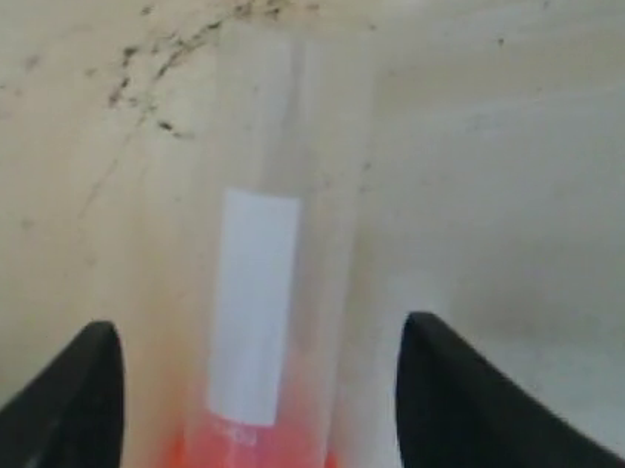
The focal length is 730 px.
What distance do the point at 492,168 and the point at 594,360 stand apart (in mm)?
37

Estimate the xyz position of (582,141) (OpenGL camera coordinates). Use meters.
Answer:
(0.044, 0.015, -0.124)

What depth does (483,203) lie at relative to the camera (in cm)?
13.3

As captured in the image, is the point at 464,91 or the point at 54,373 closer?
the point at 54,373

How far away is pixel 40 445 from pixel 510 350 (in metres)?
0.086

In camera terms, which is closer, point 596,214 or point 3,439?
point 3,439

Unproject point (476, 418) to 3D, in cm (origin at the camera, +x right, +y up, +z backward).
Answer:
(1.9, -2.1, -9.0)

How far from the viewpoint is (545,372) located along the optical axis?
0.137 metres

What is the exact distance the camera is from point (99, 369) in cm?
10.6

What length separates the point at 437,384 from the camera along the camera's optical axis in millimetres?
101

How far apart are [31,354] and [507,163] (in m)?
0.087

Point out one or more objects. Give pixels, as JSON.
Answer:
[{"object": "orange-capped tube", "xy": [264, 342]}]

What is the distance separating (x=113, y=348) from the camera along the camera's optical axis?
0.115m

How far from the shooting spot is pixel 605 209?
12.6 centimetres

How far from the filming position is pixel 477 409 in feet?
0.297

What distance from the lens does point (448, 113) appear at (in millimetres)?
129

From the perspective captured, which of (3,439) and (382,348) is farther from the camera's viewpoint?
(382,348)

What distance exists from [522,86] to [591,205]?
0.075ft
